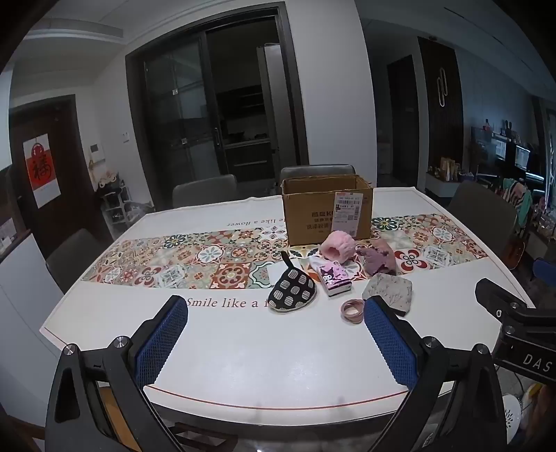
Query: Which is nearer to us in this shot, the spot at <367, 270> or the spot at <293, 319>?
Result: spot at <293, 319>
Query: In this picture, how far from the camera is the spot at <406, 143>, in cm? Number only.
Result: 268.3
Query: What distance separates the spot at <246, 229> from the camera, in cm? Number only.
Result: 71.1
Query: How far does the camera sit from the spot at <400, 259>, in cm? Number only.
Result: 46.7
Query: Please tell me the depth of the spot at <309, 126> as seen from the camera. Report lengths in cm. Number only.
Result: 149.1
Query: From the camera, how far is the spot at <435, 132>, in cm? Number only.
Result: 191.7
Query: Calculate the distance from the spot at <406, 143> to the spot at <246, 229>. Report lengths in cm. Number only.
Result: 326.1
